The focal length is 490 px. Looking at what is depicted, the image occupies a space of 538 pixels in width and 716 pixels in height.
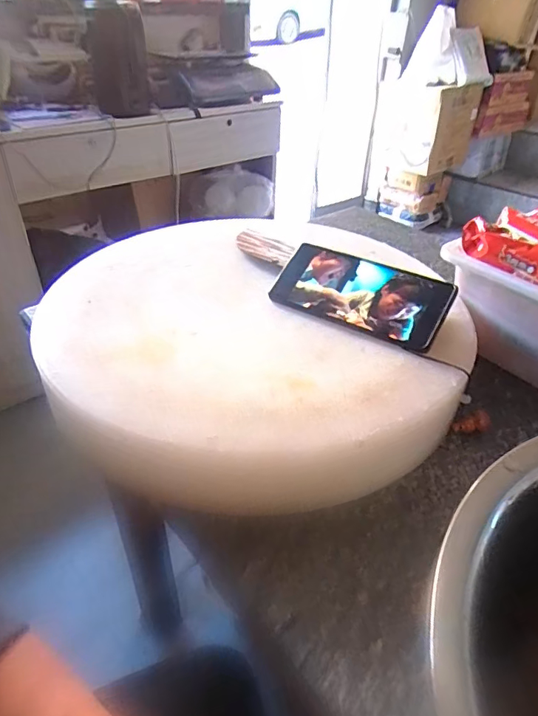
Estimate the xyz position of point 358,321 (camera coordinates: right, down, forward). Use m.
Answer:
(0.081, -0.033, 0.438)

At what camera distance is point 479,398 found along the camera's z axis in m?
0.472

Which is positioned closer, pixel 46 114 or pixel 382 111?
pixel 46 114

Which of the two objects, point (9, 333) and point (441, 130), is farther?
point (441, 130)

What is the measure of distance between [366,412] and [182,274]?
0.266 metres

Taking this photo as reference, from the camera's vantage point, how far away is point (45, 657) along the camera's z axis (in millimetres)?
260

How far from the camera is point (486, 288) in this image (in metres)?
0.476

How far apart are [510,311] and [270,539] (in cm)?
31.1

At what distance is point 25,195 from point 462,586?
1.398m

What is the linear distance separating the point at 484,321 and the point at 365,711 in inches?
14.33

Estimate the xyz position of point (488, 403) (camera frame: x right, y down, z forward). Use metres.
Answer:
(0.210, 0.043, 0.467)

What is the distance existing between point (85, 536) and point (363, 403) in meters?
0.991

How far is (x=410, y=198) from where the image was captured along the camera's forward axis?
2.632 m

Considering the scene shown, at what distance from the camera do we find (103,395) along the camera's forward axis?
0.374m

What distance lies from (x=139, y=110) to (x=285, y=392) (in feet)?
4.255

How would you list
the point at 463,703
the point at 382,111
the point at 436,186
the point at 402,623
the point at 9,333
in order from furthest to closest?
the point at 436,186, the point at 382,111, the point at 9,333, the point at 402,623, the point at 463,703

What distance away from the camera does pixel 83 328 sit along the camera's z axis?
1.440ft

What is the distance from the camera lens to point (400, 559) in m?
0.341

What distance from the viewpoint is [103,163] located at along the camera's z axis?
1.489 metres

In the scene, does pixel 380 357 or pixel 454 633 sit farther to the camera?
pixel 380 357

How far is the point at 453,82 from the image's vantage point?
7.825 ft

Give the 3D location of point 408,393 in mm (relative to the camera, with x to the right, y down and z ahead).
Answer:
(107, 27, 374)

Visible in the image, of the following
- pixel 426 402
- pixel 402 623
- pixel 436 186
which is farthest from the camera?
pixel 436 186
